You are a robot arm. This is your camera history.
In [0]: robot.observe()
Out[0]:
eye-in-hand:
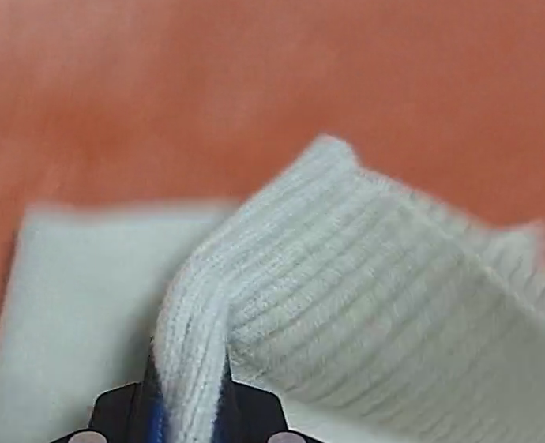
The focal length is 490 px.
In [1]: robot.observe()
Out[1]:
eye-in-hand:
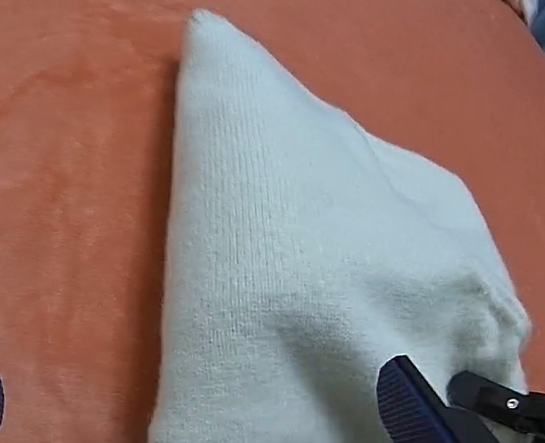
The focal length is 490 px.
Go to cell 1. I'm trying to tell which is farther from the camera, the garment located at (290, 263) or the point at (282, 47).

Between the garment located at (290, 263) and the point at (282, 47), the one lying at greater depth is the point at (282, 47).

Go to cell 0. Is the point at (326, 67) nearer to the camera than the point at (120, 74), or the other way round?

Comparing how far the point at (120, 74) and the point at (326, 67) are from the camera, the nearer is the point at (120, 74).

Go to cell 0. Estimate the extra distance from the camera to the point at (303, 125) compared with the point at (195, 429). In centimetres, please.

The difference in camera distance, the point at (303, 125) minus the point at (195, 429), is 10.7 centimetres.

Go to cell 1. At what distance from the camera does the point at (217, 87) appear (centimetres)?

The point at (217, 87) has a depth from the camera of 26.1 centimetres.

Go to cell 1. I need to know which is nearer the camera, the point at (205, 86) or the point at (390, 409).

Weighing the point at (205, 86) against the point at (390, 409) for camera distance, the nearer is the point at (390, 409).

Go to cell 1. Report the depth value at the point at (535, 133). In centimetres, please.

In camera coordinates, the point at (535, 133) has a depth of 75.6 centimetres.

